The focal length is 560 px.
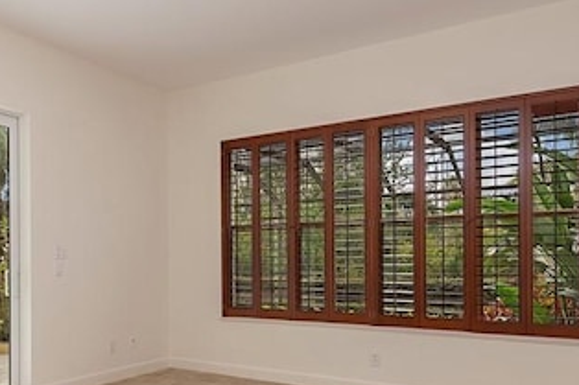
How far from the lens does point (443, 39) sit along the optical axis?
4.81 m

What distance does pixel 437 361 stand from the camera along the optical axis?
177 inches

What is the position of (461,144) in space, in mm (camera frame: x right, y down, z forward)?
(1279, -335, 4656)

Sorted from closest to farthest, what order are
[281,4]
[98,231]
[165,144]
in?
[281,4]
[98,231]
[165,144]

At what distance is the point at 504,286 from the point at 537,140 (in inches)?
42.1

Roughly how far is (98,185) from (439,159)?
9.59 feet

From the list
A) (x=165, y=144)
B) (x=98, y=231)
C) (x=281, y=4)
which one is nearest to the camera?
(x=281, y=4)

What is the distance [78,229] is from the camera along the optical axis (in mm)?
4733

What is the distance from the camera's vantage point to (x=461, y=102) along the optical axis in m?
4.68

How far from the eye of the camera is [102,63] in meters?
5.10

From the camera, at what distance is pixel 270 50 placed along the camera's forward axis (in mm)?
5036

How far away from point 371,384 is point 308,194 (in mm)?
1747

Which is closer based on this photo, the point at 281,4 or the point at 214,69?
the point at 281,4

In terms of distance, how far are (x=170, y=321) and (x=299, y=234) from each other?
5.67 feet

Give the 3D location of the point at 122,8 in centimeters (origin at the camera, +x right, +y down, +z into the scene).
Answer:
(-120, -129, 405)

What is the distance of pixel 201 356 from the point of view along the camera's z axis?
18.1ft

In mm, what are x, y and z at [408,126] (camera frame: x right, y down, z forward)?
(923, -507, 4873)

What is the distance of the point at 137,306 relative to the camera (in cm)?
533

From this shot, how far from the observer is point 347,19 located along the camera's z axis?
4.50 meters

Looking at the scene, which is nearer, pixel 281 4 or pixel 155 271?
pixel 281 4

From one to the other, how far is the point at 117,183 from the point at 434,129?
282 cm

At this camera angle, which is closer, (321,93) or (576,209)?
(576,209)

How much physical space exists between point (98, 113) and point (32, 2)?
1378 mm
